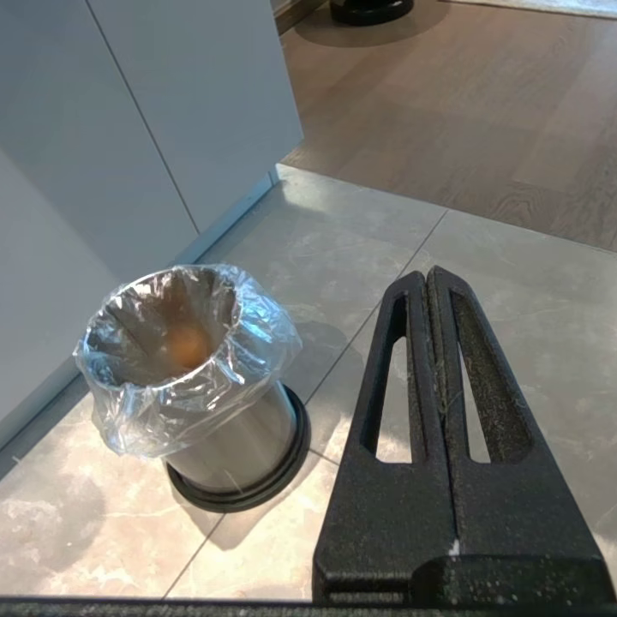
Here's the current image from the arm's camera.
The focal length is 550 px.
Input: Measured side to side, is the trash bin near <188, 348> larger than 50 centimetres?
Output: No.
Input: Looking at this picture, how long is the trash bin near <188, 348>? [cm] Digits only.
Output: 35.0
